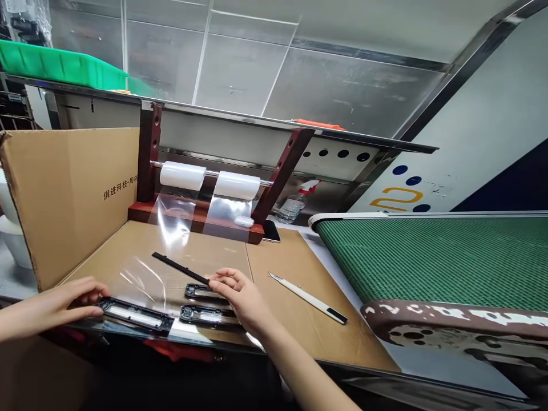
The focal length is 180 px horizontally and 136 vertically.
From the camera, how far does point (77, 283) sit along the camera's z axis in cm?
18.1

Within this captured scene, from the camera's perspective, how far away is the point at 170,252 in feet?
1.126

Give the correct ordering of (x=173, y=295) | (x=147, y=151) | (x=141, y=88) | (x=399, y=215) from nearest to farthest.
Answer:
(x=173, y=295) → (x=147, y=151) → (x=141, y=88) → (x=399, y=215)

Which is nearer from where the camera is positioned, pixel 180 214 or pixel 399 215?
pixel 180 214

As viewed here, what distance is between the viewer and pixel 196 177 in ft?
1.415

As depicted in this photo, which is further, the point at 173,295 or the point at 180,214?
the point at 180,214

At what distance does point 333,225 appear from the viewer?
24.96 inches

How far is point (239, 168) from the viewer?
2.368ft

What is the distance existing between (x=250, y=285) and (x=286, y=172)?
0.346m

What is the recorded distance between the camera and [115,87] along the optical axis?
36.8 cm

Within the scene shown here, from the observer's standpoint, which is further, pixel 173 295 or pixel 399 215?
pixel 399 215

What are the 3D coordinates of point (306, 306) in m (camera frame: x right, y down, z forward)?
(0.056, 0.258, 0.394)

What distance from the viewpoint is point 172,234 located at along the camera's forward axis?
370 mm

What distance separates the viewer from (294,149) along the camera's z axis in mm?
453

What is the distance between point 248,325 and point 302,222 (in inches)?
23.49

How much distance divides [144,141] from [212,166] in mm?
294

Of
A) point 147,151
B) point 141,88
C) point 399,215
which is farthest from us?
point 399,215

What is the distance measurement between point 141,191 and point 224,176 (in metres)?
0.260

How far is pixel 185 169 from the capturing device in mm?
417

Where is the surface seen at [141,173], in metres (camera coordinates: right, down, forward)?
(-0.352, -0.118, 0.402)

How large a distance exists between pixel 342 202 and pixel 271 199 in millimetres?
405

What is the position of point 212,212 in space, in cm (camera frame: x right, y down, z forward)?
(-15.3, 2.3, 44.1)

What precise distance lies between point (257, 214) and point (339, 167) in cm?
39.4
